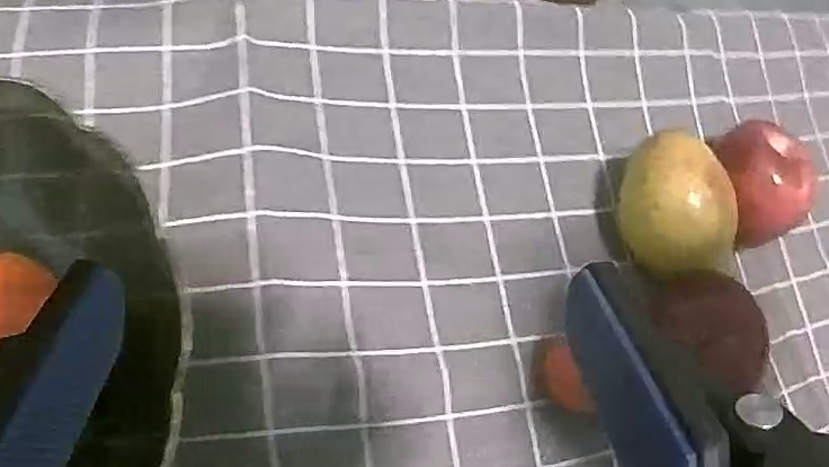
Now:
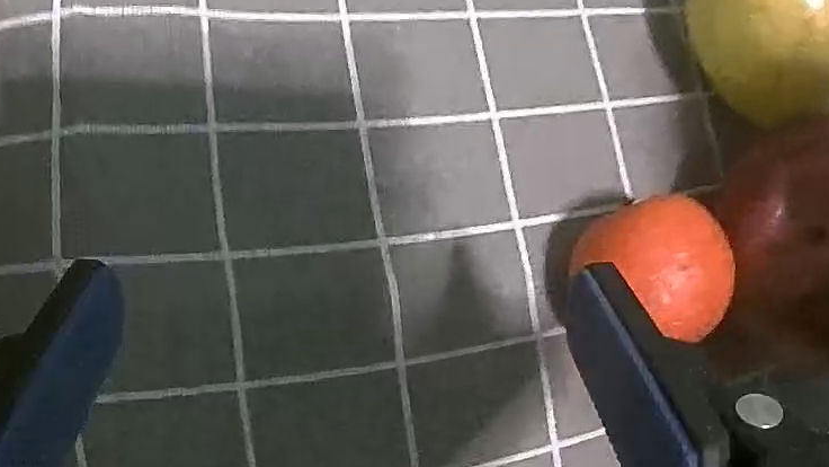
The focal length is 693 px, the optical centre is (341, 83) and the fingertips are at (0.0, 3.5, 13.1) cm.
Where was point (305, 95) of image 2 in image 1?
[393, 267]
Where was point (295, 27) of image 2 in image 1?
[386, 227]
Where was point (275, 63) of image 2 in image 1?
[375, 249]
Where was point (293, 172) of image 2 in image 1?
[389, 310]
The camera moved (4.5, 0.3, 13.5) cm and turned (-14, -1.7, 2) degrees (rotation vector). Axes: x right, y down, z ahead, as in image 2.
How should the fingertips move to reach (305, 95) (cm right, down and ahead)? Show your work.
Same point in image 1: (393, 267)
Lens distortion: small
With the camera's turn undone = (393, 267) rotated by (14, 1.7, -2) degrees = (415, 92)
Parallax in x = 415 - 305 = 110 px
Pixels from centre = 415 - 341 = 74 px
Depth = (focal length * move right - pixels from centre * move ahead) / parallax = (693 * 4.5 - 74 * 13.5) / 110 = (3118.5 - 999) / 110 = 2119.5 / 110 = 19.3 cm
Right of the camera = (x - centre x) * depth / focal length = (305 - 341) * 19.3 / 693 = -1.0 cm
Down from the camera = (y - centre y) * depth / focal length = (95 - 83) * 19.3 / 693 = 0.3 cm
Offset = (right, down, depth) - fingertips = (-1.0, 0.3, 19.3) - (0.0, 3.5, 13.1) = (-1.0, -3.2, 6.2) cm
Would the fingertips close on that exact spot? no
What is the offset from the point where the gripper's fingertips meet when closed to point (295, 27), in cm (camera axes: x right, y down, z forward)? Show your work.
Same point in image 1: (386, 227)
Lens distortion: small
With the camera's turn undone = (386, 227) rotated by (14, 1.7, -2) degrees = (408, 54)
Parallax in x = 408 - 295 = 113 px
Pixels from centre = 408 - 341 = 67 px
Depth = (focal length * move right - pixels from centre * move ahead) / parallax = (693 * 4.5 - 67 * 13.5) / 113 = (3118.5 - 904.5) / 113 = 2214 / 113 = 19.6 cm
Right of the camera = (x - centre x) * depth / focal length = (295 - 341) * 19.6 / 693 = -1.3 cm
Down from the camera = (y - centre y) * depth / focal length = (27 - 83) * 19.6 / 693 = -1.6 cm
Offset = (right, down, depth) - fingertips = (-1.3, -1.6, 19.6) - (0.0, 3.5, 13.1) = (-1.3, -5.1, 6.5) cm
Would the fingertips close on that exact spot? no
